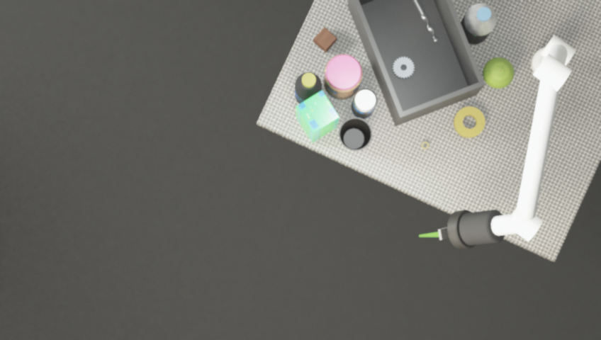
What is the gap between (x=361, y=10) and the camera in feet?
11.240

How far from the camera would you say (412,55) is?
3.586 m

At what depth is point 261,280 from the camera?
14.082 ft

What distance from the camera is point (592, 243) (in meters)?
4.304

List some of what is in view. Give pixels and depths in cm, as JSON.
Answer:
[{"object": "bottle", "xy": [307, 86], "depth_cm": 335.5}]

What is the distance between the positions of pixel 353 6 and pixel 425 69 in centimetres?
24.0

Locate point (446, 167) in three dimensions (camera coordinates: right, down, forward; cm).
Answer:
(33.4, -0.6, 356.7)

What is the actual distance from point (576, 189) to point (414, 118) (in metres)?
0.404

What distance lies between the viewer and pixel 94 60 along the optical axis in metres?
4.343

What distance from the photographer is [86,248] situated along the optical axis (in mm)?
4298

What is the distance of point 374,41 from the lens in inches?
134.65

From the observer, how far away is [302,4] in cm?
435.9

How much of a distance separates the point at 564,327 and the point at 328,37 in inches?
48.37

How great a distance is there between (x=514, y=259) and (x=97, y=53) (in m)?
1.287

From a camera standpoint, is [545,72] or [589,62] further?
[589,62]

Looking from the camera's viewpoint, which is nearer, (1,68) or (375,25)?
(375,25)

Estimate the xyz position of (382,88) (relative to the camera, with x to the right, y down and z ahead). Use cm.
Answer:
(18.5, -18.4, 353.9)

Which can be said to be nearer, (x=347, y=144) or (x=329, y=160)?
(x=347, y=144)
